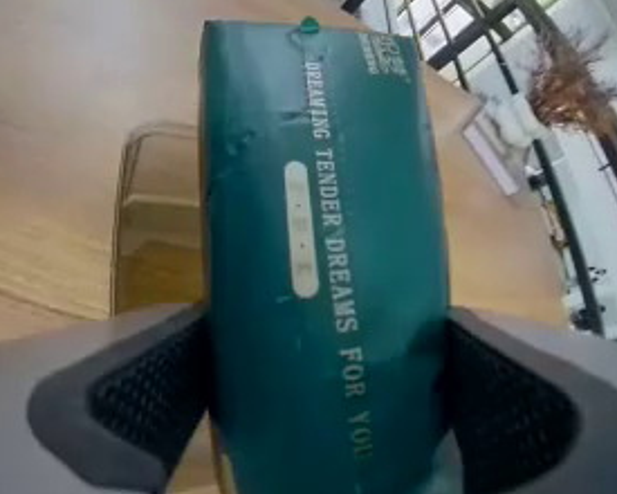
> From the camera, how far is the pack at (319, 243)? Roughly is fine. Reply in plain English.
Relative to the camera, the pack at (319, 243) sits at a depth of 9 centimeters.
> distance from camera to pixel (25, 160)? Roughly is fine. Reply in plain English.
Pixel (25, 160) appears at a camera distance of 21 centimeters.
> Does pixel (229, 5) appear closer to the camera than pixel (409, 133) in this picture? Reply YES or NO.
NO
